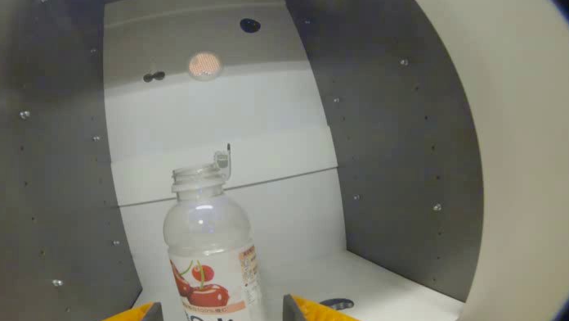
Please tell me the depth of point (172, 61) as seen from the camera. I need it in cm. 34.9cm
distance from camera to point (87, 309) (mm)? 147mm
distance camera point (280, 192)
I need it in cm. 38.6cm
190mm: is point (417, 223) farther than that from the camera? yep
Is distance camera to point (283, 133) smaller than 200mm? nope
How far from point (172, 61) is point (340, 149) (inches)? 11.9in
